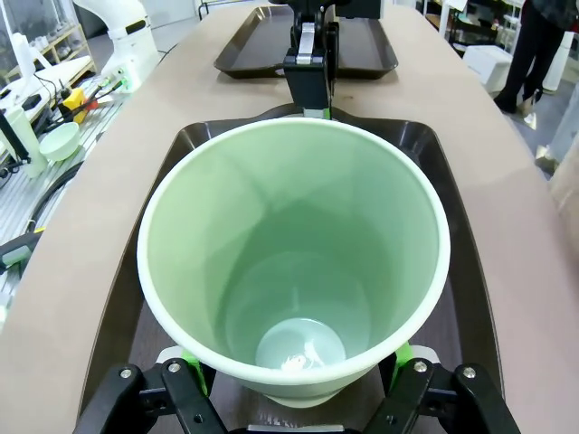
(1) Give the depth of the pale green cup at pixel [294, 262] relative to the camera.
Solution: 16.8 centimeters.
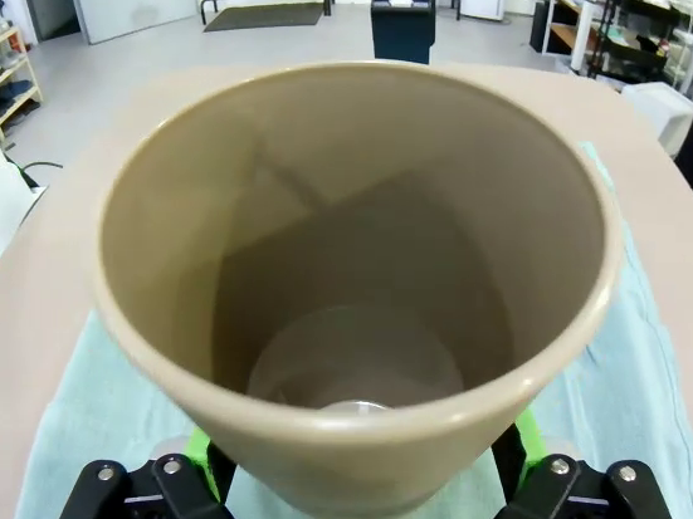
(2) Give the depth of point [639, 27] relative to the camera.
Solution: 194.7 centimeters.
